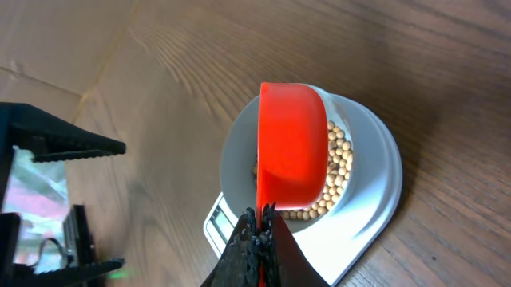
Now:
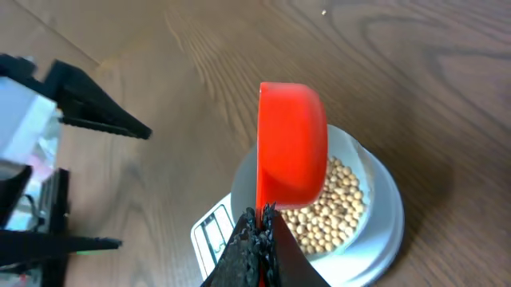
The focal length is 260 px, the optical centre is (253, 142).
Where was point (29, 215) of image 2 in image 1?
[58, 256]
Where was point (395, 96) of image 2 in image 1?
[364, 34]
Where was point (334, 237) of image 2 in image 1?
[333, 194]
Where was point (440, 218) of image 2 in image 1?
[437, 144]
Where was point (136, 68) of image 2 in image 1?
[115, 88]
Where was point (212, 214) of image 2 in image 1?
[218, 206]
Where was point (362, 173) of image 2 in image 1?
[342, 124]
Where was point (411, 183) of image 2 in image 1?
[400, 118]
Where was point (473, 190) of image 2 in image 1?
[464, 105]
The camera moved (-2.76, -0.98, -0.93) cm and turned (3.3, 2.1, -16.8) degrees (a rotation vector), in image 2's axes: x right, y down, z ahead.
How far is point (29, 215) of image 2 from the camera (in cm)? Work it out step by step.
In image 1: (58, 256)
Lens distortion: small
Corrected for the turn = (58, 256) rotated by (-3.3, -2.1, 16.8) degrees = (10, 211)
Parallax in x = 10 - 29 = -19 px
Pixels from centre = 10 - 253 = -243 px
Depth = (focal length * move right - pixels from centre * move ahead) / parallax = (260 * (-2.76) - (-243) * (-0.93)) / (-19) = (-717.6 - 225.99) / (-19) = -943.59 / (-19) = 49.7 cm
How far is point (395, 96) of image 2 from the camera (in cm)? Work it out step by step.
In image 1: (364, 34)
Lens distortion: small
Corrected for the turn = (364, 34) rotated by (-3.3, -2.1, 16.8) degrees = (374, 86)
Parallax in x = 374 - 395 = -21 px
Pixels from centre = 374 - 253 = 121 px
Depth = (focal length * move right - pixels from centre * move ahead) / parallax = (260 * (-2.76) - 121 * (-0.93)) / (-21) = (-717.6 - (-112.53)) / (-21) = -605.07 / (-21) = 28.8 cm
